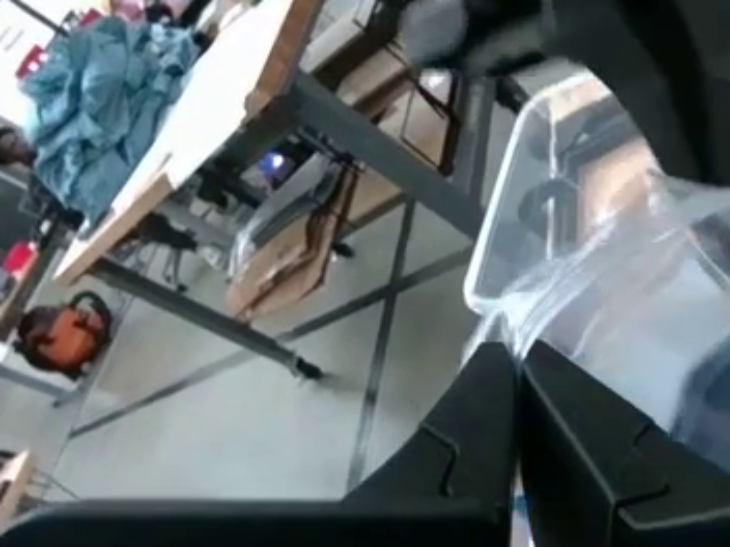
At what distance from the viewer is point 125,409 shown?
474.2cm

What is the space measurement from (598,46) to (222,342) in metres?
3.94

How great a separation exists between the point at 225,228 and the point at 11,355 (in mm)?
3174

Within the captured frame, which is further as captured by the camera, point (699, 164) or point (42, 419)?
point (42, 419)

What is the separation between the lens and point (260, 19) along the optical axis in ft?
5.46

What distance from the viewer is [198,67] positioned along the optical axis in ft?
6.50

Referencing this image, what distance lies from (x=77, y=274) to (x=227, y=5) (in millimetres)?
953

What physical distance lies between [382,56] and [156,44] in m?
0.68

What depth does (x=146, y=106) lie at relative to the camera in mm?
1982

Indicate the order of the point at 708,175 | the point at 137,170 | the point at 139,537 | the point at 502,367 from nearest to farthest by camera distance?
the point at 139,537 → the point at 502,367 → the point at 708,175 → the point at 137,170

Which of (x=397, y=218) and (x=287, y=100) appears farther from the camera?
(x=397, y=218)

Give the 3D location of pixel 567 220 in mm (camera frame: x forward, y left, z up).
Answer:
(763, -238, 62)

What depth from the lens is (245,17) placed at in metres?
1.81

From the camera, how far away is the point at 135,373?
194.98 inches

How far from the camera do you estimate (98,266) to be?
2.38 metres

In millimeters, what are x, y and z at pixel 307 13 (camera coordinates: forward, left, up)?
(1540, 125, 592)

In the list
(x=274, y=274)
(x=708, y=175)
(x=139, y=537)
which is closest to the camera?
(x=139, y=537)

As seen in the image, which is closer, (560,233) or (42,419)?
(560,233)

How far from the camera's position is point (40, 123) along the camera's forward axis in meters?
2.06

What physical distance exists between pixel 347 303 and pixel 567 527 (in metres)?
2.96

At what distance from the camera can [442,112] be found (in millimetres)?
1943

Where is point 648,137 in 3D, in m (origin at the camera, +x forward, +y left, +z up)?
(0.165, -0.073, 0.035)

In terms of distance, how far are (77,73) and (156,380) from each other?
2.92 meters
